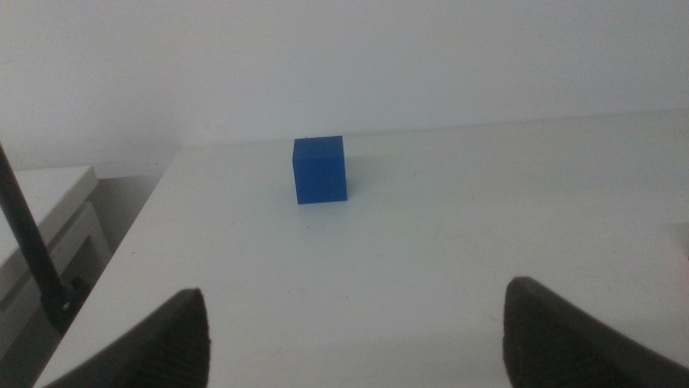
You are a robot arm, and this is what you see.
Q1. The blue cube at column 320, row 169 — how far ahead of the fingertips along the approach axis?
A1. ~349 mm.

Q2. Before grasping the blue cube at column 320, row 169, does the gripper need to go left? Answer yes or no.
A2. Yes.

